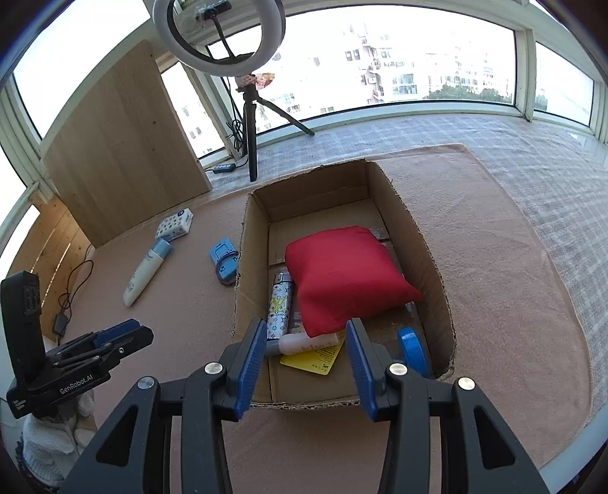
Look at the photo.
Q1. How far is the spot at <406, 201> from me, looking through this camera (millimetres)?
A1. 294mm.

Q2. Identify whichever of the spot at <123, 196> and the spot at <486, 182> lies farther from the camera.
A2. The spot at <123, 196>.

Q3. Distance of the spot at <497, 338> from the lens (millimetres)?
A3. 163mm.

Q4. What's the distance from my viewpoint to the spot at <457, 325> (millimetres)?
A4. 187mm.

Q5. Distance of the spot at <457, 325> relative to the spot at <206, 143> (millimetres)?
A5. 660mm.

Q6. Could you figure out which of the spot at <206, 143> and the spot at <321, 345> is farther away?
A6. The spot at <206, 143>.

Q7. Using depth, how far is the spot at <497, 338> from the spot at <406, 201> (millimetres)?
A7. 212mm.

Q8. How much distance lies between the spot at <123, 196> and the spot at <321, 345>, point to point (millimetres)?
A8. 602mm.

